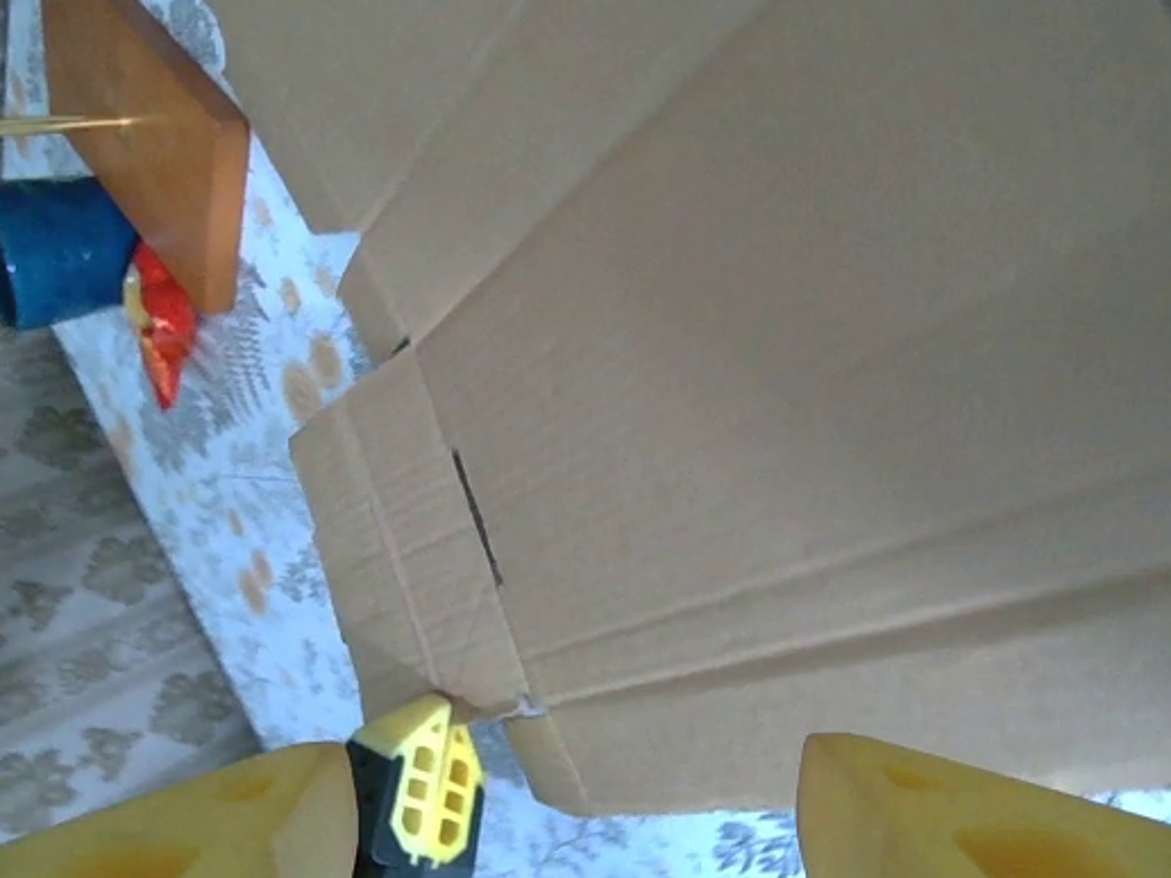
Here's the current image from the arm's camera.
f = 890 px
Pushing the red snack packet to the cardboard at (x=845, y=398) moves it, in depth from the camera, closer
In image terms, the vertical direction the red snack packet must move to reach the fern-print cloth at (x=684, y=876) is down.
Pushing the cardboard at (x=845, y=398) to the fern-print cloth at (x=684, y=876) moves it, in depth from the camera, farther
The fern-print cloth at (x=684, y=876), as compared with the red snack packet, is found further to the right in the image.
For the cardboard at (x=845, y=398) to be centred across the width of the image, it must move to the left.
